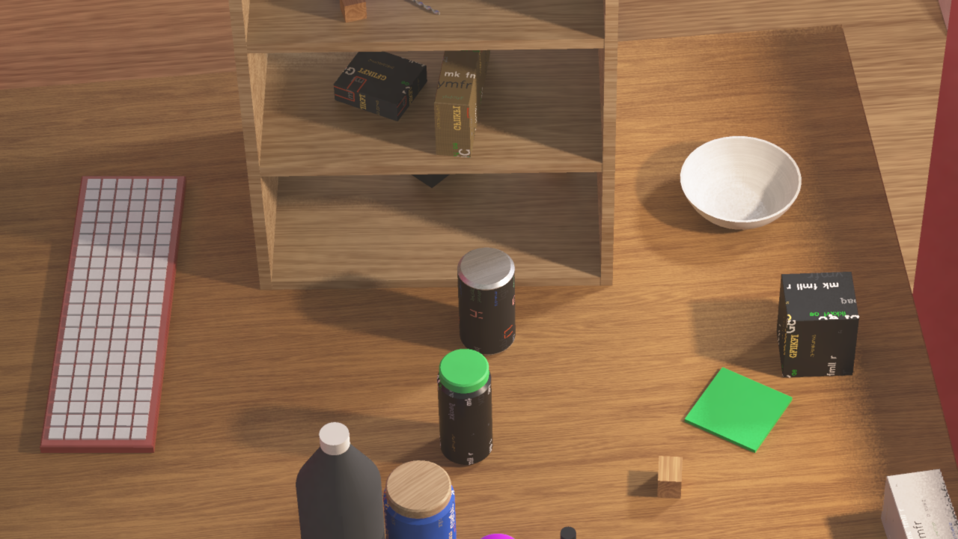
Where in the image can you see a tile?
[738, 409]

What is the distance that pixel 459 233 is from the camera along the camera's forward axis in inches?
139.42

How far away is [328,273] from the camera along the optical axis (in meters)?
3.500

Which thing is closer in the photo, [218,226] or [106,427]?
[106,427]

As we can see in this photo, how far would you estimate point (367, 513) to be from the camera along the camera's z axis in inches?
117.75

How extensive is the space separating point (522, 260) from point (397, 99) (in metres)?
0.268

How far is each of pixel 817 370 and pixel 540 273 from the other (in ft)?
1.166

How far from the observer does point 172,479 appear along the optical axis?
3308 millimetres

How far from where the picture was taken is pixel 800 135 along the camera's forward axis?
12.023 ft

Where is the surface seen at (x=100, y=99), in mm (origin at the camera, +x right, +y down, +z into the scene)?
(-484, -218, 3734)

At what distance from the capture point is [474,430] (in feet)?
10.712

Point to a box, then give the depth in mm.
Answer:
(817, 324), 3325 mm

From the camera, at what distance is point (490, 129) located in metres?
3.387

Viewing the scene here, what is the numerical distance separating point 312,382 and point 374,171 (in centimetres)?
26.0

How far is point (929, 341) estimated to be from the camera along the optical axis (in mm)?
4130

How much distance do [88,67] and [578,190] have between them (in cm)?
169.9

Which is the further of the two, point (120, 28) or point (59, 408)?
point (120, 28)

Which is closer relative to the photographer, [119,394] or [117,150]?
[119,394]

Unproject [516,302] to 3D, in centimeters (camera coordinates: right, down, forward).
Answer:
(4.5, 4.0, 348.1)
